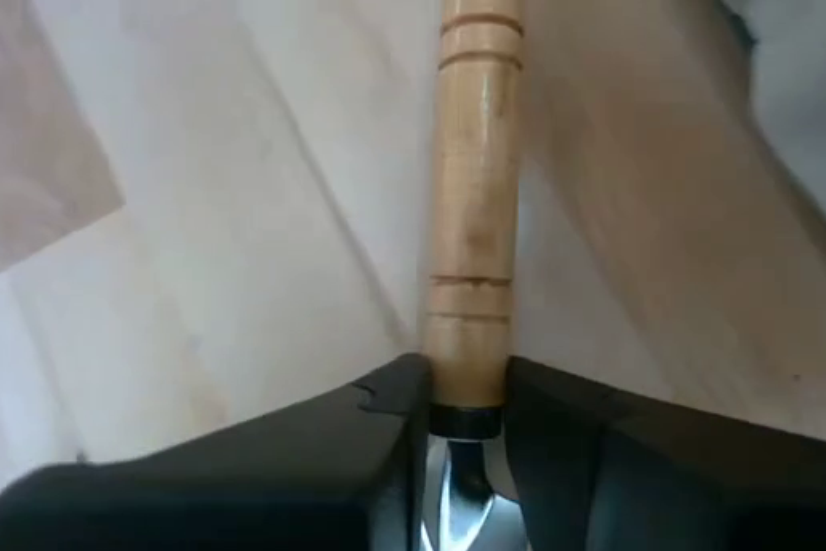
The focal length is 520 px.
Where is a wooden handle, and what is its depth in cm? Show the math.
Pixel: (482, 29)
Opposite edges: (434, 201), (516, 205)
Size in the image = √((516 - 434)² + (205 - 201)²) = 82 px
True size ≈ 1.6 cm
Depth = focal length · true size / size in the image = 520 · 1.6 / 82 = 10.1 cm
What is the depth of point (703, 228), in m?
0.11
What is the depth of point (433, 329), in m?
0.10
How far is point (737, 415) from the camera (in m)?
0.11
